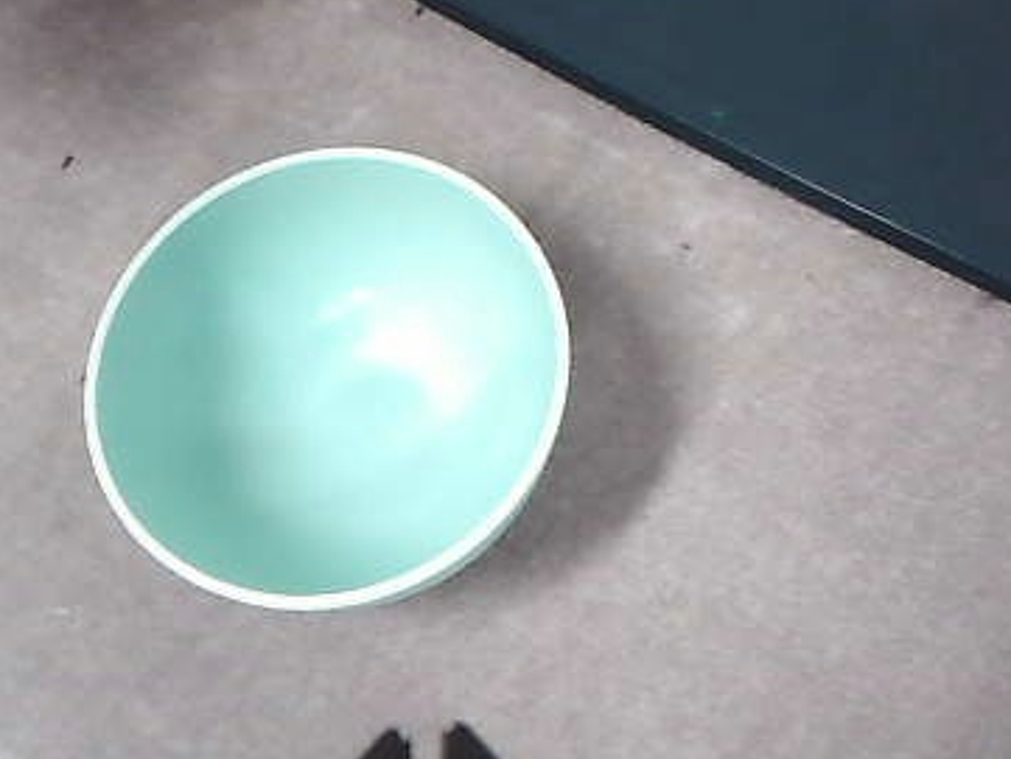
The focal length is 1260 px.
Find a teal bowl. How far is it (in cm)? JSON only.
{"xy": [331, 359], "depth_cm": 36.2}
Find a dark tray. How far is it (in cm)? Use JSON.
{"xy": [992, 23], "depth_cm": 35.6}
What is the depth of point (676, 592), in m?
0.327
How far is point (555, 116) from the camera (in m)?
0.380
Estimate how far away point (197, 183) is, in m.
0.398
